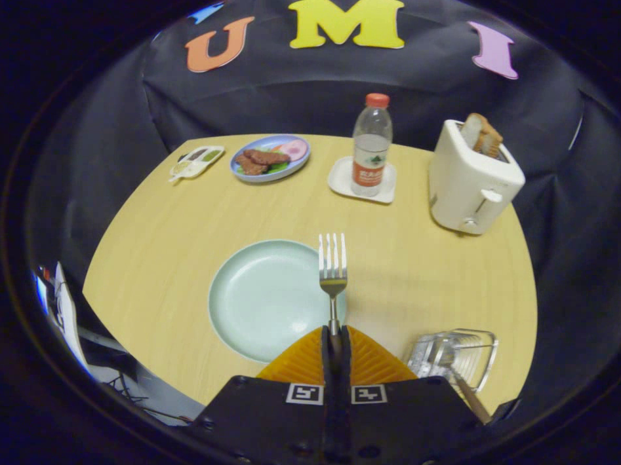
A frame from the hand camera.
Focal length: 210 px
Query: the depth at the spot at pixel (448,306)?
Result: It's 24.8 centimetres away.
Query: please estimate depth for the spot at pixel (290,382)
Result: The camera is 6.8 centimetres from the spot at pixel (290,382).
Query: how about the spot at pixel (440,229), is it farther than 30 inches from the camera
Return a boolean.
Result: false
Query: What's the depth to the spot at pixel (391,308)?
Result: The spot at pixel (391,308) sits about 26.3 centimetres away.
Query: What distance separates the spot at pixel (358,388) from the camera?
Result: Looks like 5.8 centimetres.
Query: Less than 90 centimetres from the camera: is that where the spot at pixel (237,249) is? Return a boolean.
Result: true
